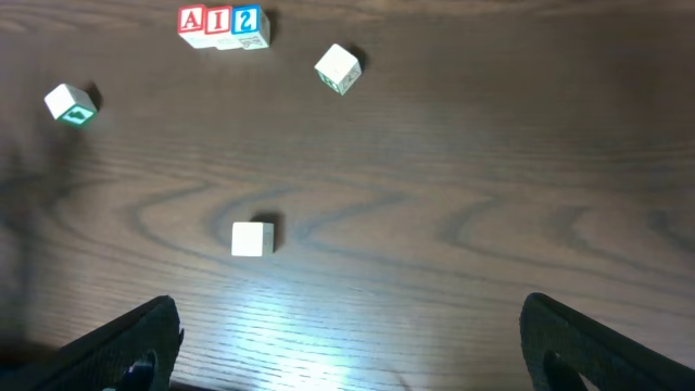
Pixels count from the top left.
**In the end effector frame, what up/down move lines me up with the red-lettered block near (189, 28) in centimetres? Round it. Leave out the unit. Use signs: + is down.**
-8

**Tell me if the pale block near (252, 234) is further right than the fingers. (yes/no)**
no

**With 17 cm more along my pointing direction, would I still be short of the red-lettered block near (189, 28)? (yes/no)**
yes

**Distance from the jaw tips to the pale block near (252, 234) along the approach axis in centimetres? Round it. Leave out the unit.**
20

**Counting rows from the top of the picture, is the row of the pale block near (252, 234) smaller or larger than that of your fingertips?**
smaller

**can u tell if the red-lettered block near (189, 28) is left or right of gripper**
left

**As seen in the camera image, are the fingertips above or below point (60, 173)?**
below

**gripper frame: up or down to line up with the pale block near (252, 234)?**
down

